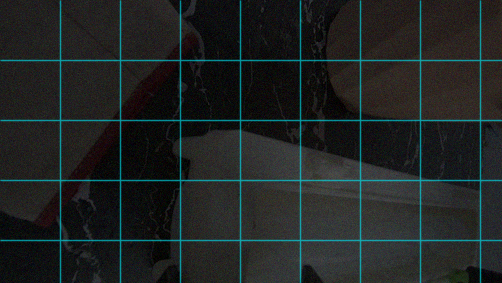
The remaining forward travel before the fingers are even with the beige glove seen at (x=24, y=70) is 5 cm.
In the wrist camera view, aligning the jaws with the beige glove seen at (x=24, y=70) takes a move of 10 cm left and 7 cm up.
